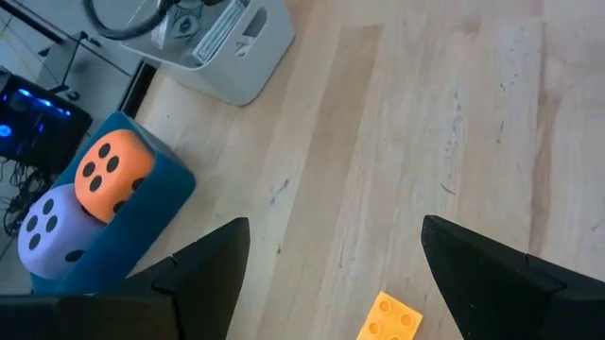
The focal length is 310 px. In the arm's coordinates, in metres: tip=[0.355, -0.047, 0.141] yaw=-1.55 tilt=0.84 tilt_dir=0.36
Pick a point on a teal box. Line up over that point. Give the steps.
Teal box: at (142, 240)
Where the gripper would land: (385, 272)
Gap right in the picture ≈ -0.256 m
Gap up in the picture ≈ 0.044 m
Picture right, in the arm's axes = (cos(yaw), sin(yaw)) = (cos(-1.55), sin(-1.55)) = (0.021, -1.000)
Picture up, in the arm's axes = (-sin(yaw), cos(yaw)) = (1.000, 0.021)
Move = gap right * picture right + gap up * picture up = -0.256 * (0.021, -1.000) + 0.044 * (1.000, 0.021) = (0.039, 0.257) m
New position = tip + move = (0.355, -0.047) + (0.039, 0.257) = (0.394, 0.210) m
Distance to move = sqrt(0.039^2 + 0.257^2) = 0.260 m
Lined up before the move (within 0.02 m)? 0.260 >= 0.02, so no
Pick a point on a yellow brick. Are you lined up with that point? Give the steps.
Yellow brick: at (388, 316)
Where the gripper would land: (385, 272)
Gap right in the picture ≈ 0.000 m
Gap up in the picture ≈ -0.031 m
Picture right, in the arm's axes = (cos(yaw), sin(yaw)) = (cos(-1.55), sin(-1.55)) = (0.021, -1.000)
Picture up, in the arm's axes = (-sin(yaw), cos(yaw)) = (1.000, 0.021)
Move = gap right * picture right + gap up * picture up = 0.000 * (0.021, -1.000) + (-0.031) * (1.000, 0.021) = (-0.031, -0.001) m
New position = tip + move = (0.355, -0.047) + (-0.031, -0.001) = (0.324, -0.048) m
Distance to move = sqrt((-0.031)^2 + (-0.001)^2) = 0.031 m
Lined up (within 0.02 m)? 0.031 >= 0.02, so no
